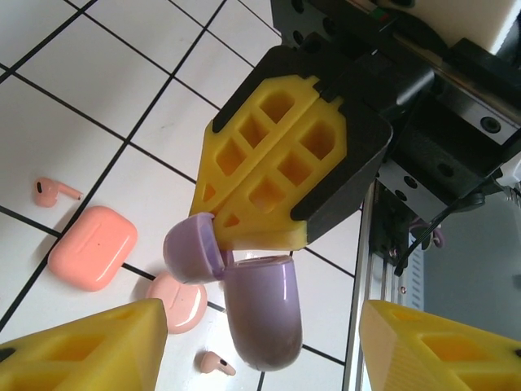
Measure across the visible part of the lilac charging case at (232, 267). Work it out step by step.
Real span: about 4.8 cm
Edges: (190, 216), (300, 349)
Span in pixels = sqrt((300 - 190)^2 + (349 - 216)^2) = 173 px
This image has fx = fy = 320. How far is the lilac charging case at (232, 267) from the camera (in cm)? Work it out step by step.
Distance from the camera = focal length * real span / span in pixels = 320 * 4.8 / 173 = 8.9 cm
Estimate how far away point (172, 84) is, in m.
0.341
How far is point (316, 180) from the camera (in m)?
0.098
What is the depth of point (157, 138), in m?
0.309
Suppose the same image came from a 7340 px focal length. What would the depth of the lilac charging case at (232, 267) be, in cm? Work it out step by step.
Distance from the camera = focal length * real span / span in pixels = 7340 * 4.8 / 173 = 203.7 cm
